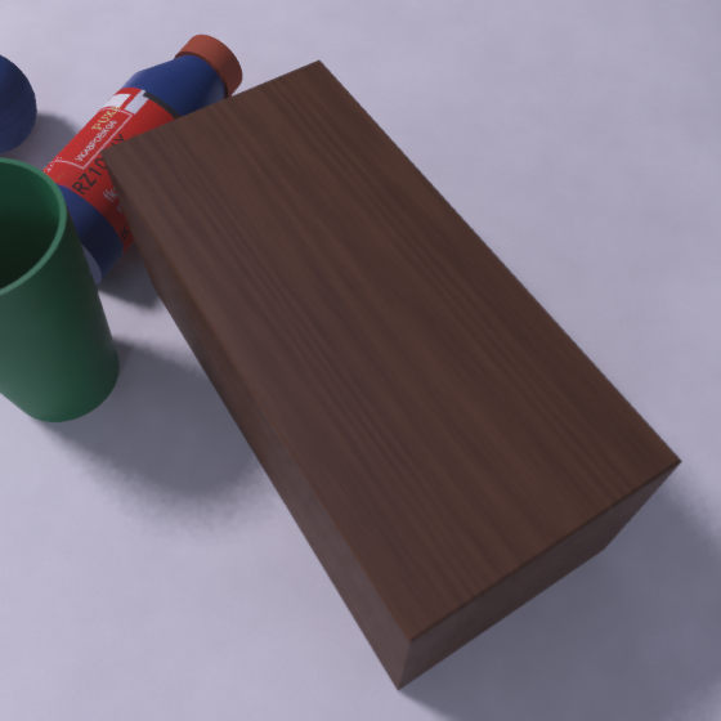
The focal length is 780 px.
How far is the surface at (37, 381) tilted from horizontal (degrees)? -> 84 degrees
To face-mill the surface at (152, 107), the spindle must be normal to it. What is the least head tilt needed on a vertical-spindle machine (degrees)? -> 21 degrees
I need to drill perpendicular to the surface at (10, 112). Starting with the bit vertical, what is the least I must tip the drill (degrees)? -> 76 degrees
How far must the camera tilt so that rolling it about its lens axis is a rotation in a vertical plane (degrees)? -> 60 degrees
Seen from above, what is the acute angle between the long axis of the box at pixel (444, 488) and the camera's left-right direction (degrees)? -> 58 degrees
